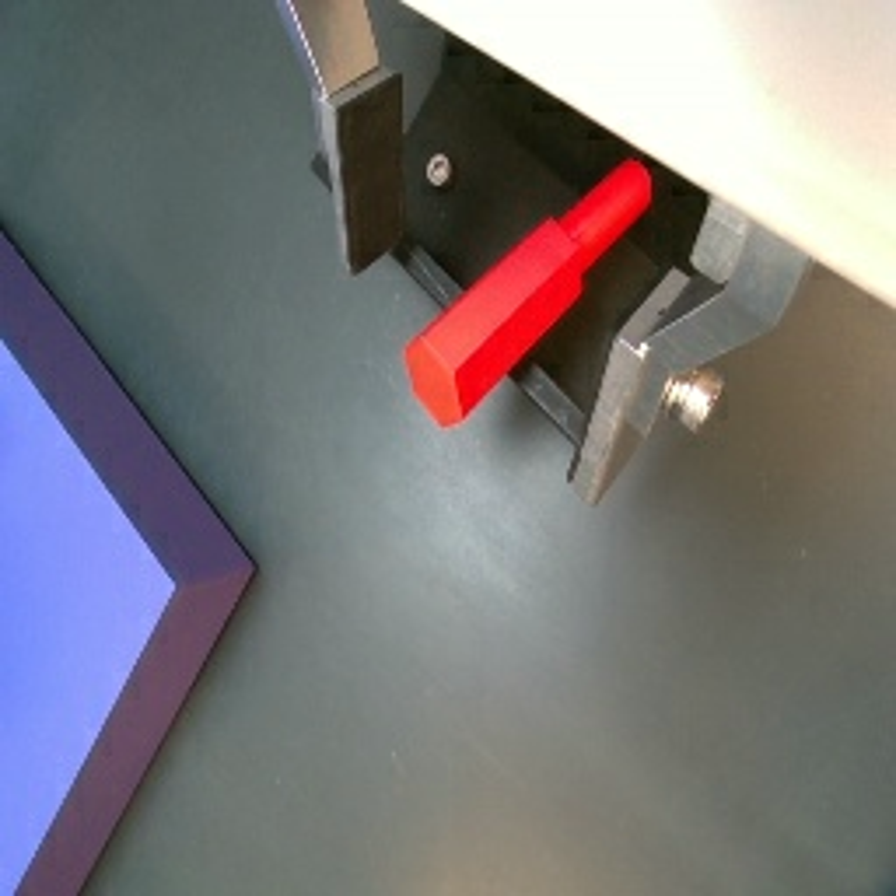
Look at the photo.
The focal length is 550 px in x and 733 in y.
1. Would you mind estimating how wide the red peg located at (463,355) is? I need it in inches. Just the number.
0.8
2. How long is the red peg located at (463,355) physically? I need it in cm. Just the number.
9.9
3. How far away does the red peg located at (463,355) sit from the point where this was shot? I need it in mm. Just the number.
141
